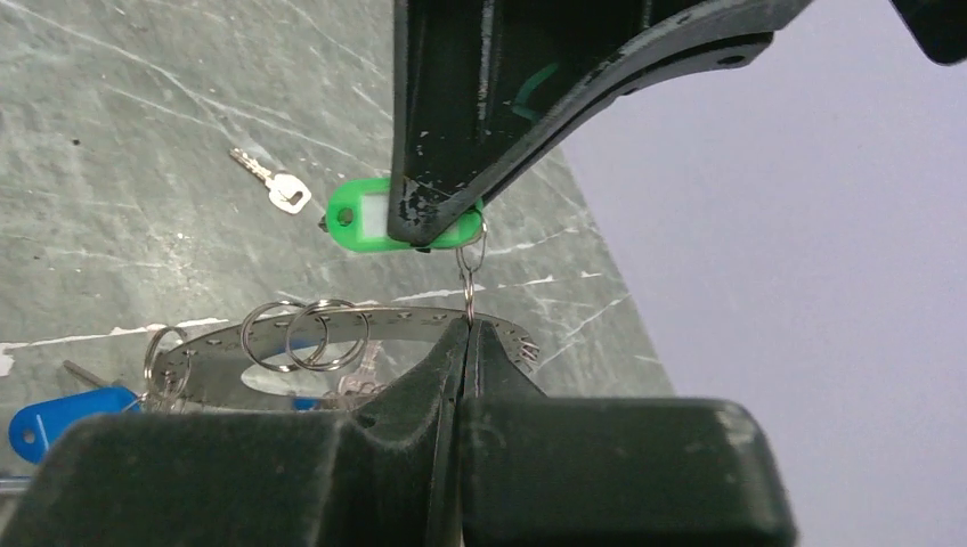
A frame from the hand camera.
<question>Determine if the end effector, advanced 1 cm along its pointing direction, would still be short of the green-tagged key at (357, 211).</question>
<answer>yes</answer>
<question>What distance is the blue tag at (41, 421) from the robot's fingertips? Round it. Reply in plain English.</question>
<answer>16 cm, roughly.</answer>
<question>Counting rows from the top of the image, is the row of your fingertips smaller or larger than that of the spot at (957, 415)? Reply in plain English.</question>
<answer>The row number is smaller for the fingertips.</answer>
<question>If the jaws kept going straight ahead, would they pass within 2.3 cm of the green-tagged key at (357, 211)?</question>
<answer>no</answer>
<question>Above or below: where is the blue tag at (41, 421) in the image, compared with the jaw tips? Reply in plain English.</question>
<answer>In the image, the blue tag at (41, 421) is below the jaw tips.</answer>
